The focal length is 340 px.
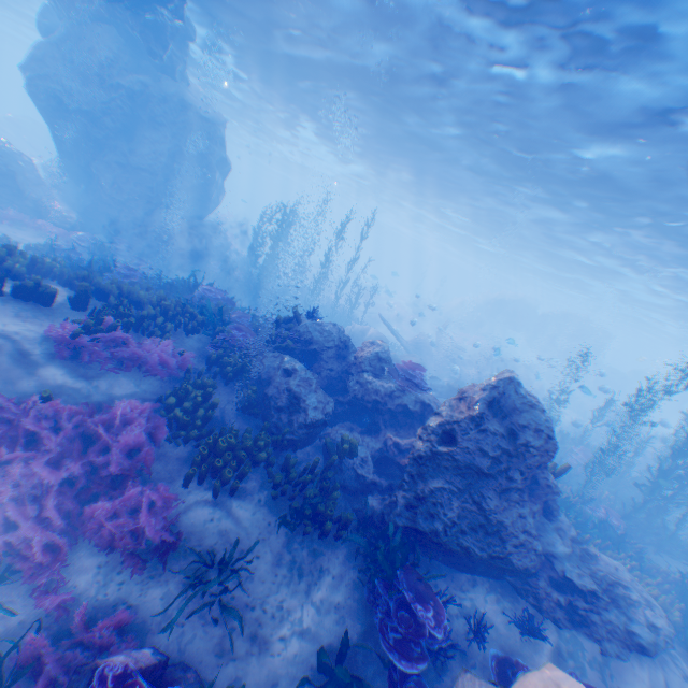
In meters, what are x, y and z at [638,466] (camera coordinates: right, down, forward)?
(18.27, 7.58, 21.38)

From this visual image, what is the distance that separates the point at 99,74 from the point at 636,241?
30.1m

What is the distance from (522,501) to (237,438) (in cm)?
610

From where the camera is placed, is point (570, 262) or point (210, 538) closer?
point (210, 538)

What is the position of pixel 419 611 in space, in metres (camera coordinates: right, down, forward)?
(1.26, 4.43, 5.71)

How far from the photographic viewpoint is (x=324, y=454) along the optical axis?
345 inches

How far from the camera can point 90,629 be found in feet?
15.3

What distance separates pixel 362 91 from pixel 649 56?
12.0 meters

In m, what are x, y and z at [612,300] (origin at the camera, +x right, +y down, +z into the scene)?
(30.75, -4.99, 39.44)

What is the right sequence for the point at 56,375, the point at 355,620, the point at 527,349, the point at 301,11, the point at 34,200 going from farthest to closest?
the point at 527,349 > the point at 34,200 > the point at 301,11 > the point at 56,375 > the point at 355,620

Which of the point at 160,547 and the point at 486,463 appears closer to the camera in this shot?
the point at 160,547

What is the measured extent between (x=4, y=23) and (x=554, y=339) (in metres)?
75.5

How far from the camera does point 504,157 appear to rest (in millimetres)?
16891

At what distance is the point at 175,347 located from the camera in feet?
29.1

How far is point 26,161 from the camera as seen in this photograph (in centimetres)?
1777

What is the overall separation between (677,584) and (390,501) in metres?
10.6

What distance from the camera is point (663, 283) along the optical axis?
2486 cm

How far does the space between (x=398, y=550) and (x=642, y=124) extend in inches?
555

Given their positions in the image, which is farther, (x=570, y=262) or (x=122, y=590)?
(x=570, y=262)

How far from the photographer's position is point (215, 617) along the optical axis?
209 inches

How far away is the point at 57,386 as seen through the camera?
6.66 metres

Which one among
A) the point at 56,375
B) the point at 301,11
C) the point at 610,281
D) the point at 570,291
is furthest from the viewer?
the point at 570,291

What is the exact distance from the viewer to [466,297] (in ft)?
157
